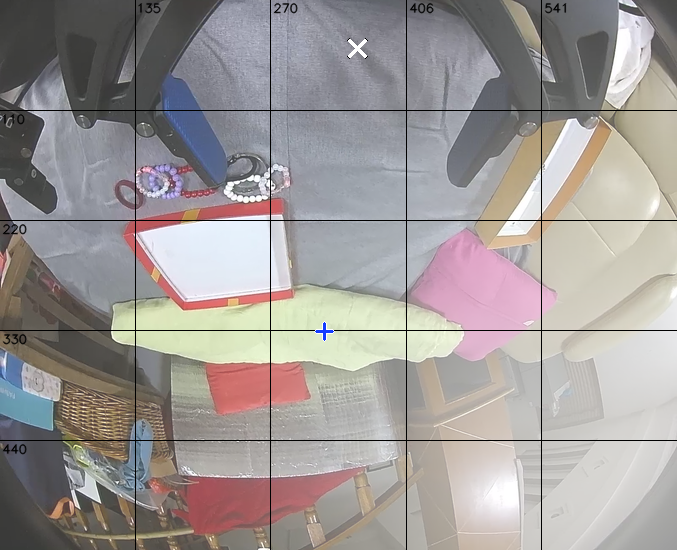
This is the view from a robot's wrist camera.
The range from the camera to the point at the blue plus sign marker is 59.9 centimetres.
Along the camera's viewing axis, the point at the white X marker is 20.5 centimetres out.
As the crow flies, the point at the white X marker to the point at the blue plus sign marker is 55.7 centimetres.
